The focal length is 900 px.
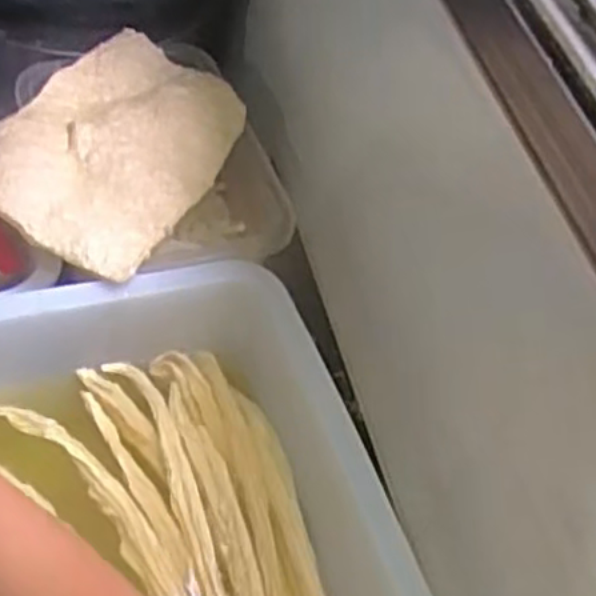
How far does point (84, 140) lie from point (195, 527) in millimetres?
310

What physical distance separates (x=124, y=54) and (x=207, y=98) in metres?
0.079

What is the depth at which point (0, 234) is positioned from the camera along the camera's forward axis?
71.3cm

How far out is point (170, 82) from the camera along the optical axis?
753 millimetres

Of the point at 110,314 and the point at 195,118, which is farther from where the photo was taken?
the point at 195,118

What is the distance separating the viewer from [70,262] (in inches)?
25.08

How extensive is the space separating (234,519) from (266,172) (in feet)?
0.975

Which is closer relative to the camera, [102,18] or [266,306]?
[266,306]

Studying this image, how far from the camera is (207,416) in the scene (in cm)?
70.3

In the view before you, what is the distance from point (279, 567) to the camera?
638 mm

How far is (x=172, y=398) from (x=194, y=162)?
192mm

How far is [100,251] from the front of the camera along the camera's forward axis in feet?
2.108

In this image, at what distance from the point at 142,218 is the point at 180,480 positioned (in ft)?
0.659

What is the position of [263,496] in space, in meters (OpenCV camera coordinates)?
(-0.027, 0.150, 0.671)

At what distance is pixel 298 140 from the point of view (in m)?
0.833

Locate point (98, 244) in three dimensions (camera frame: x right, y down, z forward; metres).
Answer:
(-0.146, -0.039, 0.647)

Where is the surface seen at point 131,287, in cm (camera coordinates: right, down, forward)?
(-12.4, -0.8, 65.8)

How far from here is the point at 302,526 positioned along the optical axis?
0.666 metres

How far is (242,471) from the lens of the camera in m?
0.680

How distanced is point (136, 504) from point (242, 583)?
9.6cm
